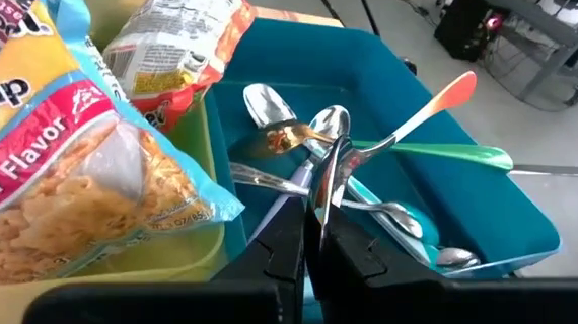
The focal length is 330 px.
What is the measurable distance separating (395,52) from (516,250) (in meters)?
2.690

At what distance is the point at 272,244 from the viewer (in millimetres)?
71

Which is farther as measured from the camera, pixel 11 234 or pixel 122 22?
pixel 122 22

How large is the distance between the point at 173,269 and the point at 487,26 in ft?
10.668

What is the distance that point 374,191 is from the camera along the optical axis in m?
0.275

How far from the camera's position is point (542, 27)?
2.412m

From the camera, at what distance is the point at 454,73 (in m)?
2.623

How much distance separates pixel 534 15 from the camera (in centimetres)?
244.4

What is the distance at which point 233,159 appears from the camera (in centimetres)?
24.8

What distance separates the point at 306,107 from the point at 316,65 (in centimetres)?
5.5

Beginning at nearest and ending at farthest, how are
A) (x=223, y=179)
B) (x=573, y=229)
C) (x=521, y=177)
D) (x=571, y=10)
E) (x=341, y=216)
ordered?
(x=341, y=216), (x=223, y=179), (x=573, y=229), (x=521, y=177), (x=571, y=10)

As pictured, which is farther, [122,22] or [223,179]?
[122,22]

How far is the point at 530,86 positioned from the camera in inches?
100.26

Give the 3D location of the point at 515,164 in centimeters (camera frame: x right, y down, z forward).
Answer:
(135.5, 1.5, 197.8)

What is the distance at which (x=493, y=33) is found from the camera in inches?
107.82

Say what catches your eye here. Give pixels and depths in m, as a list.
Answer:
- beef-flavor noodle bag (55, 171): 0.106 m
- teal bin (465, 195): 0.247 m

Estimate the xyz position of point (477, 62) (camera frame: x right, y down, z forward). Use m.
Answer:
(1.677, -0.891, 2.934)

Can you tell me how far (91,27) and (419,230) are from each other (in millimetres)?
318
